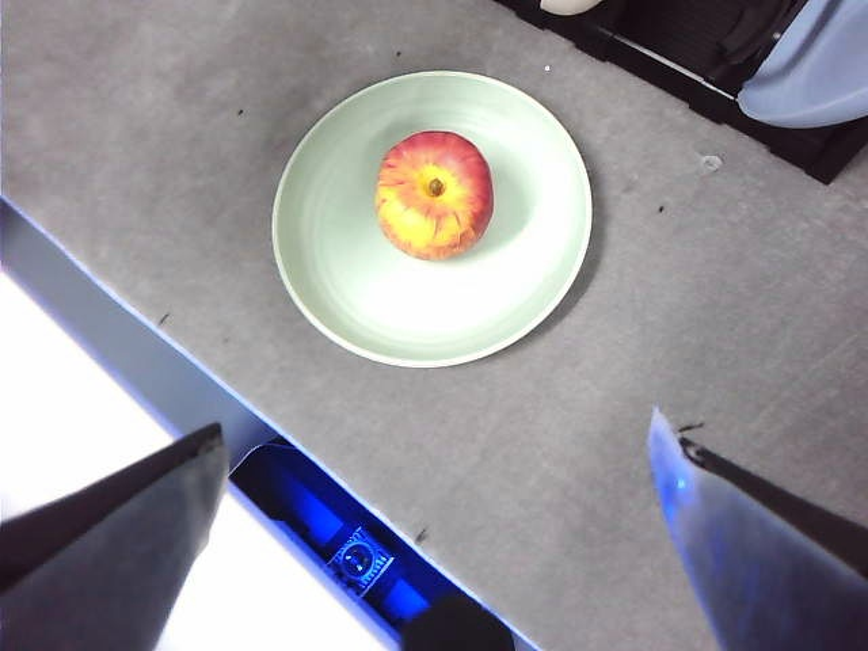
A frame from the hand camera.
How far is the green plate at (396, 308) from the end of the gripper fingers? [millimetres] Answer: ~259 millimetres
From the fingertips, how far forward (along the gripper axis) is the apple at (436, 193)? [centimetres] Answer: ~23.3 centimetres
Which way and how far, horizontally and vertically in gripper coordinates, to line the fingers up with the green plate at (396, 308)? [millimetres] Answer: 30 millimetres to the left and 59 millimetres down
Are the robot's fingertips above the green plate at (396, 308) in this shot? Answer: no
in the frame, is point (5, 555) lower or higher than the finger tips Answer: lower
